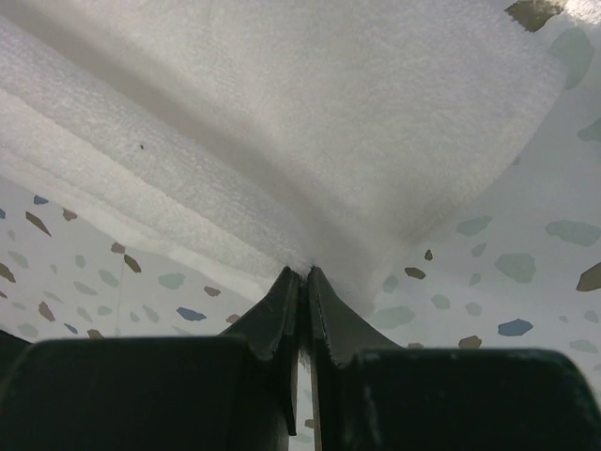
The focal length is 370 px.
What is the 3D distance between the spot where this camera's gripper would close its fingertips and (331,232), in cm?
3.3

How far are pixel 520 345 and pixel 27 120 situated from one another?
0.206 metres

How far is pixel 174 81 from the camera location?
148 millimetres

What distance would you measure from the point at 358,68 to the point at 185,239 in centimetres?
11.2

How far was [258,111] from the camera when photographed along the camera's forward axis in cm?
14.9

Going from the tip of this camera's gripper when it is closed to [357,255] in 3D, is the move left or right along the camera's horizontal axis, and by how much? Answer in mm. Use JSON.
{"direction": "right", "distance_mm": 25}

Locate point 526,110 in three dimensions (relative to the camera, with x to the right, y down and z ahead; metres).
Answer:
(0.078, -0.043, 0.131)

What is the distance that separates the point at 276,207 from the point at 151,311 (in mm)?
132

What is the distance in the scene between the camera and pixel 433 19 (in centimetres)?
12.1

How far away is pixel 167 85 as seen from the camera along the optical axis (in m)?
0.149

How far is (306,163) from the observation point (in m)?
0.160

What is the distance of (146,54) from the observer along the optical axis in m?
0.144

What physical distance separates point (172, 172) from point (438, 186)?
0.368 feet

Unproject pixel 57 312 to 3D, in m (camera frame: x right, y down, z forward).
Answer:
(-0.184, 0.060, 0.268)

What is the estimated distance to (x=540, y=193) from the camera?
0.146 meters

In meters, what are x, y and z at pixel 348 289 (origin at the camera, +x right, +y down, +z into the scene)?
(0.021, 0.030, 0.192)

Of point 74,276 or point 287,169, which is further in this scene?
point 74,276

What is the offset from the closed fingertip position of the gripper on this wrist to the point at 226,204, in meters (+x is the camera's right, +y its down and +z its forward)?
(-0.034, -0.030, 0.011)

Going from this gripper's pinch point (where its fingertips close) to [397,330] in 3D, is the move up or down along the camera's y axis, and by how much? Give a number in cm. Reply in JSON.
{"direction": "down", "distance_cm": 3.7}

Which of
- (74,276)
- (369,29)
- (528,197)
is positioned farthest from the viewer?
(74,276)

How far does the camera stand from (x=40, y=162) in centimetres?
17.6

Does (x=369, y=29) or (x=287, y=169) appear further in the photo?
(x=287, y=169)

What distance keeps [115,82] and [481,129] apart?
0.146m

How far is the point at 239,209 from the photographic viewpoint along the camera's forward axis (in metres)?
0.162

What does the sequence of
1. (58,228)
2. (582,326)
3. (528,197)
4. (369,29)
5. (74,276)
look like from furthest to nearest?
(74,276) > (58,228) > (582,326) > (528,197) > (369,29)

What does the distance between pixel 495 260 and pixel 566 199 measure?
38 millimetres

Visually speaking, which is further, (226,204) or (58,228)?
(58,228)
